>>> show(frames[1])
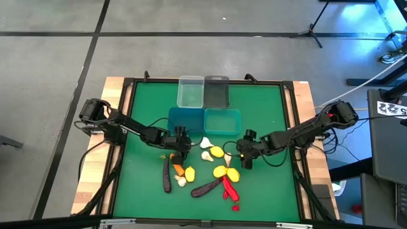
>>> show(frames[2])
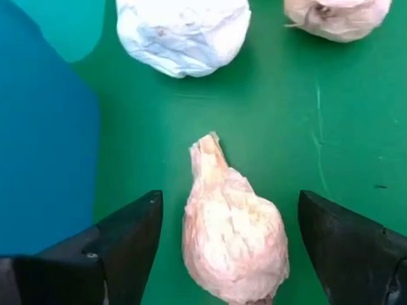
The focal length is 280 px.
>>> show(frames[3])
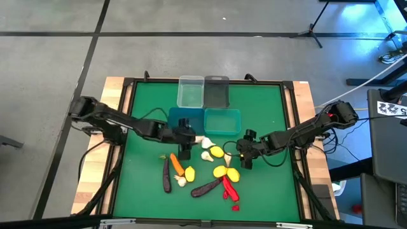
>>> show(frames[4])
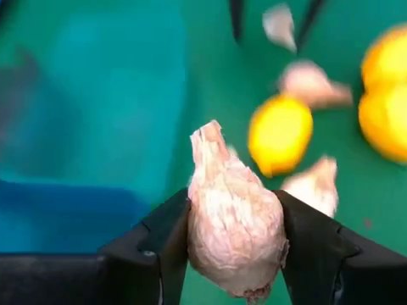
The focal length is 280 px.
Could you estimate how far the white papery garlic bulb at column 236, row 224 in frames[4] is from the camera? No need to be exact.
Maybe 0.08 metres.
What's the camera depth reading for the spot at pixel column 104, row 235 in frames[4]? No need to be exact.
It's about 0.23 metres away.
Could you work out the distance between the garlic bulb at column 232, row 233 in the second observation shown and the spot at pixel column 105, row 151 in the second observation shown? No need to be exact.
I get 0.08 metres.
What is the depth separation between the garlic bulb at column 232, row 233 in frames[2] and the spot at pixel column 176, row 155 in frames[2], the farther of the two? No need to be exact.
It's 0.04 metres deeper.
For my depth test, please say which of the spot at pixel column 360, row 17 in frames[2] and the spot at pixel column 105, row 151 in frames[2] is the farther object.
The spot at pixel column 105, row 151 in frames[2] is the farther one.
